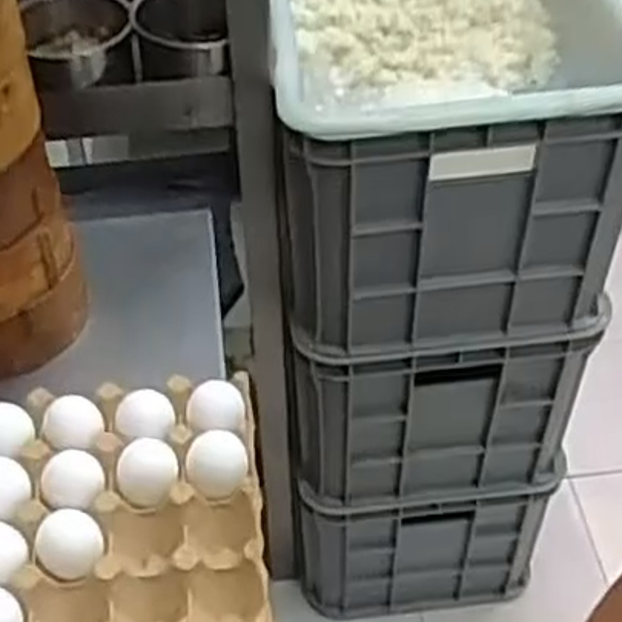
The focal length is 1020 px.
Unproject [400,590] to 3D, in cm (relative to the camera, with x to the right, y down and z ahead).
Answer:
(13.2, 41.0, 146.3)

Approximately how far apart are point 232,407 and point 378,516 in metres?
0.683

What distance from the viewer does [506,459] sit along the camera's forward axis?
1285 millimetres

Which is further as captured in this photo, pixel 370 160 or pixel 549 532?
pixel 549 532

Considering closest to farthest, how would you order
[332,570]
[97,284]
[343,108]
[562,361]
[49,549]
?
[49,549]
[97,284]
[343,108]
[562,361]
[332,570]

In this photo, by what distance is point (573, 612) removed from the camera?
4.829ft

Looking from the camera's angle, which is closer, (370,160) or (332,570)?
(370,160)

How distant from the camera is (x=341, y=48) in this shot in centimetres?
118.1

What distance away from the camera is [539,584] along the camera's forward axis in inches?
58.82

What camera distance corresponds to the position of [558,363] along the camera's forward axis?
1.171m

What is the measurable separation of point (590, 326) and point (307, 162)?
0.396 meters

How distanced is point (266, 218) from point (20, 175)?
0.442m

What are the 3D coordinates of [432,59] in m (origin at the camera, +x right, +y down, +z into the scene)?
(0.135, -0.279, 1.181)

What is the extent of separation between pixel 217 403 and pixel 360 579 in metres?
0.829

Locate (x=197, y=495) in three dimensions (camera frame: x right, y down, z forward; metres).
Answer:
(-0.073, 0.119, 0.644)

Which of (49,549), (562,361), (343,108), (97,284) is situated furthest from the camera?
(562,361)

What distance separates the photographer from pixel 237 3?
3.086ft

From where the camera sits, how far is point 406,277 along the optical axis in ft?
3.482

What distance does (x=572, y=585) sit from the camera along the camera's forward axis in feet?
4.890

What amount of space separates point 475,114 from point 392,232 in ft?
0.485

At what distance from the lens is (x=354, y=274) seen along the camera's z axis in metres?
1.051

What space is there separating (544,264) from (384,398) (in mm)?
237
